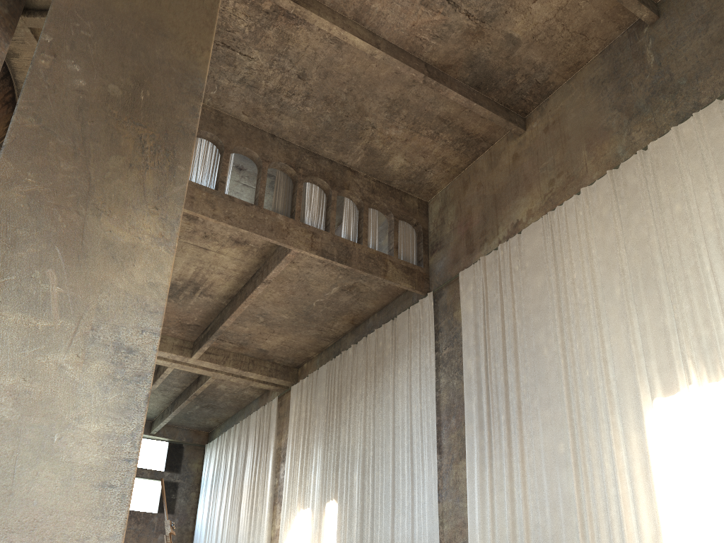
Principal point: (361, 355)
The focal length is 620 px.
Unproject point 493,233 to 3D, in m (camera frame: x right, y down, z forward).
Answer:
(2.85, -2.63, 13.43)

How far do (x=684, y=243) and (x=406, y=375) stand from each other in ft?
23.0

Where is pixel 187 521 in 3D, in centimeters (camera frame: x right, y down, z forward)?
(-752, 713, 2669)

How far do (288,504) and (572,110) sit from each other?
42.8ft

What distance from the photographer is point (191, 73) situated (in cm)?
464

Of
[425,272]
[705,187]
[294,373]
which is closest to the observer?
[705,187]

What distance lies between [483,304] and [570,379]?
9.72 feet

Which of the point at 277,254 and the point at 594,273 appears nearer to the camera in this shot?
the point at 594,273

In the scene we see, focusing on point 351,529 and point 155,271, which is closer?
point 155,271

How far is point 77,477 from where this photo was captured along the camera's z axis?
10.9ft

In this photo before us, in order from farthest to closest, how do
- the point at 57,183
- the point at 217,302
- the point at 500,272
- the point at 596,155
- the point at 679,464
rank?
1. the point at 217,302
2. the point at 500,272
3. the point at 596,155
4. the point at 679,464
5. the point at 57,183

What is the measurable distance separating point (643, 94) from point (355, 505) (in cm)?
1068

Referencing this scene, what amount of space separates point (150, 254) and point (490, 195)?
11.2m

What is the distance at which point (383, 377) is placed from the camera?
15.7m

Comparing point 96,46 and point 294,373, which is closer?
point 96,46

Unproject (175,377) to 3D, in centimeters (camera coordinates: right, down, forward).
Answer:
(-661, 77, 2205)

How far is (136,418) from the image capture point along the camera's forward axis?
3.58 metres

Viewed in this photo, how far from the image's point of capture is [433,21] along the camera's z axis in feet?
37.5

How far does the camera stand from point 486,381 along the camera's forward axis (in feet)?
39.9

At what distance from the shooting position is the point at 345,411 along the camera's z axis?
17.0 metres

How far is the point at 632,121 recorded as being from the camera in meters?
10.8

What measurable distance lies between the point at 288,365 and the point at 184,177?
54.3 feet

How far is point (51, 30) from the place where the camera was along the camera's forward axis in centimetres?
414
